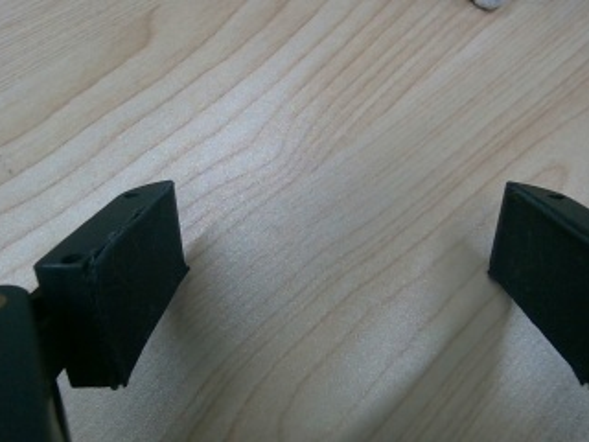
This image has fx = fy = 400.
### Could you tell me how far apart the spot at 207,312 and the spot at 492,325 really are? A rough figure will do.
My estimate is 7 centimetres.

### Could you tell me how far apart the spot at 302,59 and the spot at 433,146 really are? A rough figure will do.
My estimate is 5 centimetres.

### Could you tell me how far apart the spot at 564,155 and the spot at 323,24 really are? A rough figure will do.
My estimate is 9 centimetres.

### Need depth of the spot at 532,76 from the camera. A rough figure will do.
Looks like 12 centimetres.

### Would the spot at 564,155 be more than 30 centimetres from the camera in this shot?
no

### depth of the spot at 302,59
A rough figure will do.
13 centimetres from the camera.

